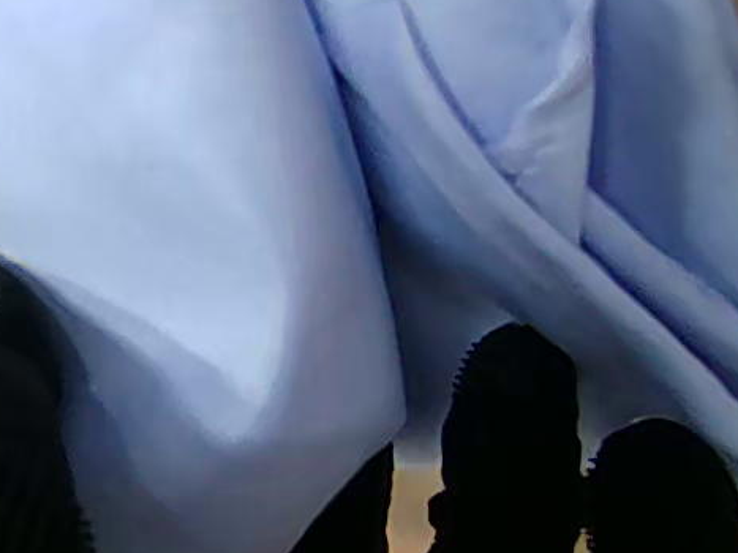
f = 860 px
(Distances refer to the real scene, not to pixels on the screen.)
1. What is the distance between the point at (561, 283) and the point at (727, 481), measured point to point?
~0.032 m
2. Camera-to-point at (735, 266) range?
~0.118 m
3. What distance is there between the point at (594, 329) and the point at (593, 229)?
~0.014 m
